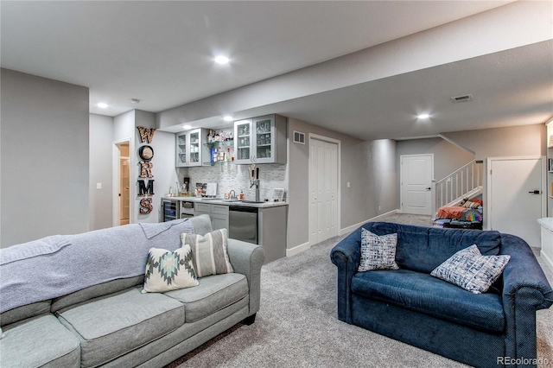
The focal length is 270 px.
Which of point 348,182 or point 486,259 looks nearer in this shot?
point 486,259

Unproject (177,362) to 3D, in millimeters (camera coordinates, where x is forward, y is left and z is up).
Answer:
(1902, 701, -1264)

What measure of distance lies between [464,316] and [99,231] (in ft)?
8.96

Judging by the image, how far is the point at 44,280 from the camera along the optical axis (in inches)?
65.7

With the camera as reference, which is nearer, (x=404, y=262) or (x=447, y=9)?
(x=447, y=9)

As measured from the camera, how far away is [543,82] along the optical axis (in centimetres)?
290

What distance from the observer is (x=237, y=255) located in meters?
2.38

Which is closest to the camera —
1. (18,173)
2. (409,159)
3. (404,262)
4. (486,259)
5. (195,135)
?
(486,259)

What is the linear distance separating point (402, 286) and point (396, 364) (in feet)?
1.75

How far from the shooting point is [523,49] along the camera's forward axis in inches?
85.4

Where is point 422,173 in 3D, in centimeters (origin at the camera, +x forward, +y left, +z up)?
(875, -477, 35)

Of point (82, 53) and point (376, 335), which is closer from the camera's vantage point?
point (376, 335)

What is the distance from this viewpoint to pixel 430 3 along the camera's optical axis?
2.07 m

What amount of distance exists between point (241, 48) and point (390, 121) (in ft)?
10.5

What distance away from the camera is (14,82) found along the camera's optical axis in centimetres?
341

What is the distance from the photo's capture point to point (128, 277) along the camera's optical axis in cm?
205

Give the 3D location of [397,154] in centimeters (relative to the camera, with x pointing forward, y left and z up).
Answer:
(927, -416, 103)

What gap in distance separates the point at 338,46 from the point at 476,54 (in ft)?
3.94

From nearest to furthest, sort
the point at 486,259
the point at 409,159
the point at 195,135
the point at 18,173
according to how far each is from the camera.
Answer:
the point at 486,259 → the point at 18,173 → the point at 195,135 → the point at 409,159

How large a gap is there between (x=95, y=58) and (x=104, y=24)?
85 cm

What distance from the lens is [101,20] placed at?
7.60 ft

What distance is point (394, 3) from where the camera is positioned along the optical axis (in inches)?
81.0

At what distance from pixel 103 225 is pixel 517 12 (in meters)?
6.96
